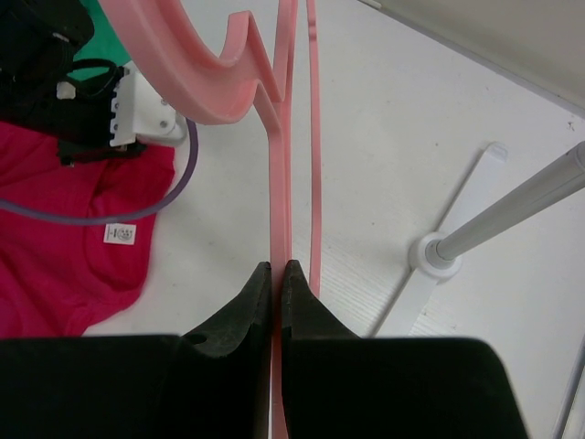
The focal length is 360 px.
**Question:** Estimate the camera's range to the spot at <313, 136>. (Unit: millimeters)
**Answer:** 486

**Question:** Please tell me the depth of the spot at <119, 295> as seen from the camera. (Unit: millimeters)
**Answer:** 398

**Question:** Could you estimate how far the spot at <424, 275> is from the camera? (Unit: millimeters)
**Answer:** 423

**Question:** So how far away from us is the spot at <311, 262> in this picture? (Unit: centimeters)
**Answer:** 43.6

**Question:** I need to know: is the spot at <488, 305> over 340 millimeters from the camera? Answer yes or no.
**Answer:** Yes.

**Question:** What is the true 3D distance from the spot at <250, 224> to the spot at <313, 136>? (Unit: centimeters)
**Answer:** 14.6

